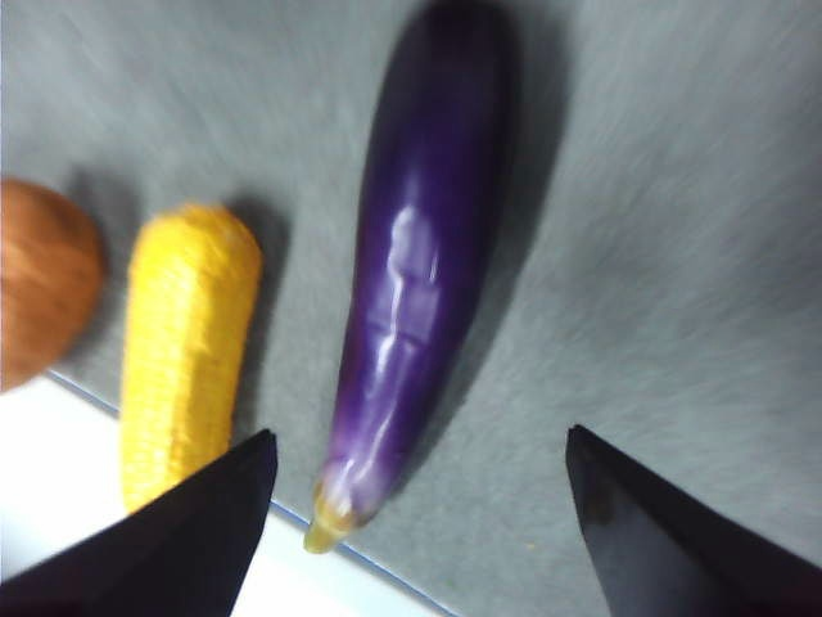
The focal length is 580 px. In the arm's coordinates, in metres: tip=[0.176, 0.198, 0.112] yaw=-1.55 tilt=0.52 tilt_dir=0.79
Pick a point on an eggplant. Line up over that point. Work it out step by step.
Eggplant: pixel (443, 121)
Going straight down, the gripper lands at: (517, 388)
Offset right in the picture ~ -0.015 m
Offset up in the picture ~ 0.085 m
Picture right, in the arm's axes = (cos(yaw), sin(yaw)) = (cos(-1.55), sin(-1.55)) = (0.021, -1.000)
Picture up, in the arm's axes = (-sin(yaw), cos(yaw)) = (1.000, 0.021)
Move = offset right * picture right + offset up * picture up = -0.015 * (0.021, -1.000) + 0.085 * (1.000, 0.021) = (0.085, 0.017) m
Target = tip + move = (0.176, 0.198) + (0.085, 0.017) = (0.261, 0.215) m
Length of the move = sqrt(0.085**2 + 0.017**2) = 0.087 m
Lined up before moving (within 0.02 m)? 0.087 >= 0.02, so no
